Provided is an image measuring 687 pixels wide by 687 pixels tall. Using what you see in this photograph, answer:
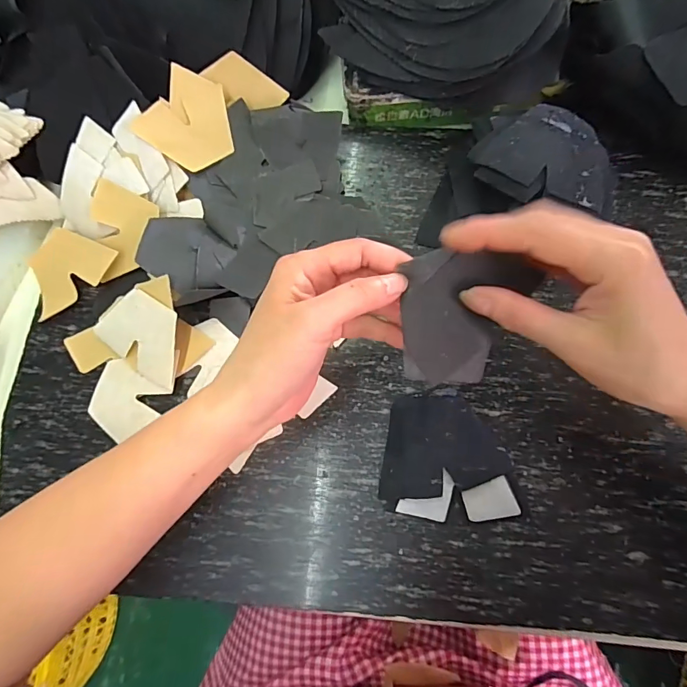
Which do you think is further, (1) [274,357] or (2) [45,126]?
(2) [45,126]

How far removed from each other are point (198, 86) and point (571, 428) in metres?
0.405

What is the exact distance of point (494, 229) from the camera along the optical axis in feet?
0.644

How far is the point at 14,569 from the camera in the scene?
22.0cm

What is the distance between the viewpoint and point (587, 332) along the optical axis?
19.0cm

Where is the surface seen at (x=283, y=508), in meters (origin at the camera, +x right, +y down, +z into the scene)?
(-0.042, 0.117, 0.308)

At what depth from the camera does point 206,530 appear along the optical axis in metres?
0.308

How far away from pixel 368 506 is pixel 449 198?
249mm

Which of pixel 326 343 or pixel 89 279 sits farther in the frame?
pixel 89 279

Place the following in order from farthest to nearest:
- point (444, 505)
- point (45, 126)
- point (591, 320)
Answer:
point (45, 126) > point (444, 505) > point (591, 320)

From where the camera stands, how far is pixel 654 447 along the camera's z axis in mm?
295

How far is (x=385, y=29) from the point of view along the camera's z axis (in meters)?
0.337

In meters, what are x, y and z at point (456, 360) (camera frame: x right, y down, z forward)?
(0.066, 0.010, 0.241)

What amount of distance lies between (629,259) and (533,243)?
1.55 inches

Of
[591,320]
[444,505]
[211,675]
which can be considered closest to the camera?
[591,320]

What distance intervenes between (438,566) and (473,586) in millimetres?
26

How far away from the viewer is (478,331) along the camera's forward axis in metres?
0.237

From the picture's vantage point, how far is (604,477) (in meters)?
0.292

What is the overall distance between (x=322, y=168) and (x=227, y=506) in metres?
0.285

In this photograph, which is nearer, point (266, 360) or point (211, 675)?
point (266, 360)

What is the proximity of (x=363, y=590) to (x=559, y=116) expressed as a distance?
1.220ft

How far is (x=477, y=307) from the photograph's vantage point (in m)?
0.218

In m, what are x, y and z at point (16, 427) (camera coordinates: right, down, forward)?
(-0.251, 0.064, 0.342)
